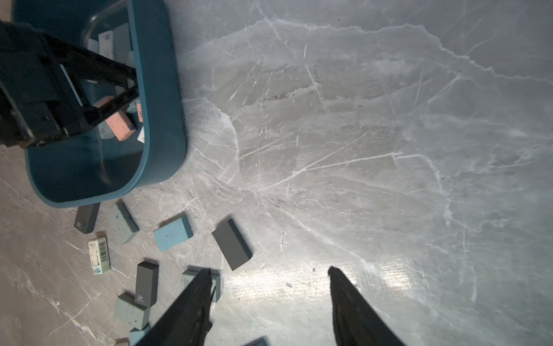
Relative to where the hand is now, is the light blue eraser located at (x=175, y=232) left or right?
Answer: left
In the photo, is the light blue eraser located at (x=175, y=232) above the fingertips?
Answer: yes
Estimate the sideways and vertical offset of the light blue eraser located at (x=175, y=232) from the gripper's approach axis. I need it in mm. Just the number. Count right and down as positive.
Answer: (-111, 74)
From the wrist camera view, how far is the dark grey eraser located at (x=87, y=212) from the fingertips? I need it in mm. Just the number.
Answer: 297
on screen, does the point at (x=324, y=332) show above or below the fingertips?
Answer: below
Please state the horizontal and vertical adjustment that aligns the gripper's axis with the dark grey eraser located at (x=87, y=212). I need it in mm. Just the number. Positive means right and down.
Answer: (-248, 77)
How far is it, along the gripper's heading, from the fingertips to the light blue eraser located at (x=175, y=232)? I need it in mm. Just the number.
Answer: 107
